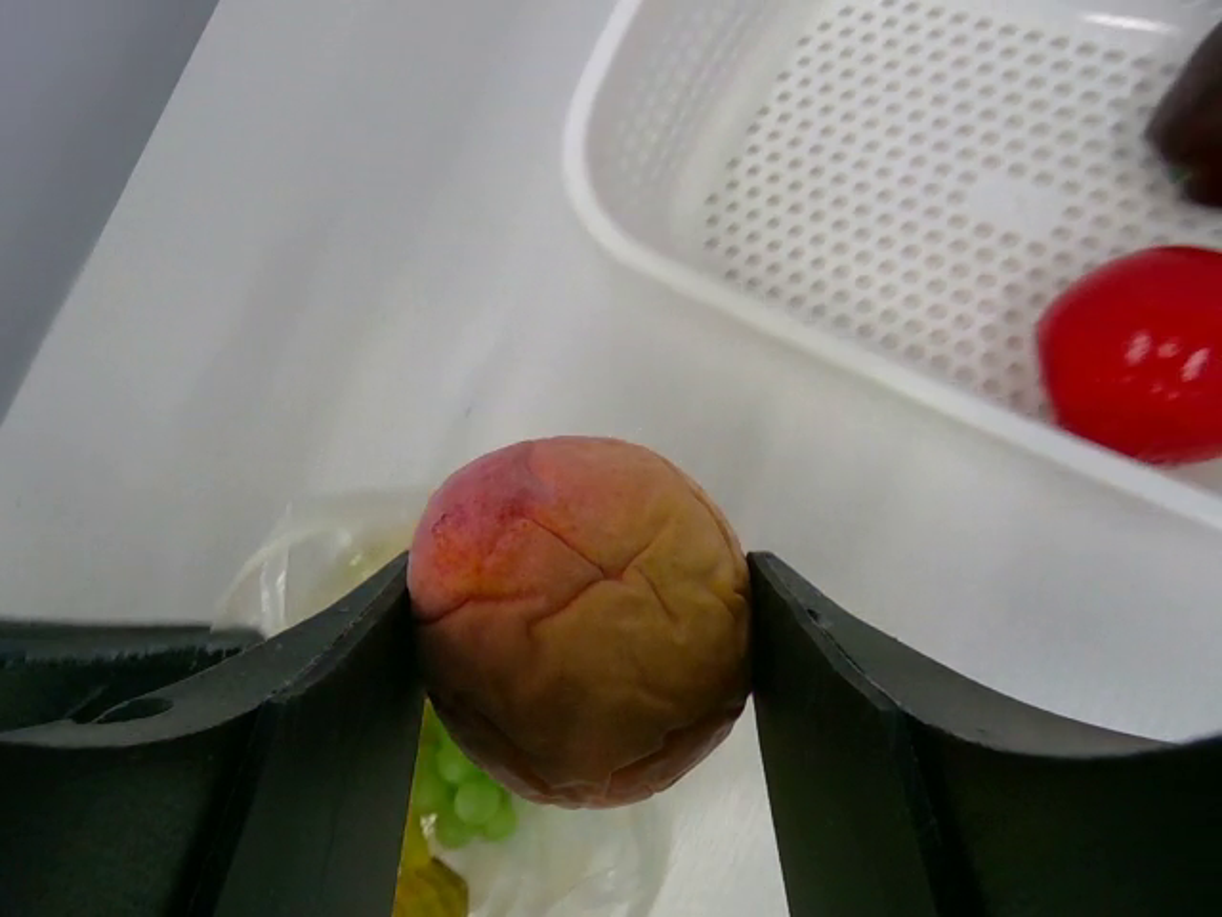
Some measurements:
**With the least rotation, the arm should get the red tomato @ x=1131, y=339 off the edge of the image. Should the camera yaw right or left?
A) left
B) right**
A

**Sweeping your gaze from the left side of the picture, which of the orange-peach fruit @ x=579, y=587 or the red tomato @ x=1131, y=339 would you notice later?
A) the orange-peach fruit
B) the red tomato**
B

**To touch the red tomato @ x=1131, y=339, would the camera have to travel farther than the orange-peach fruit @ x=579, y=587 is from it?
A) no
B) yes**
B

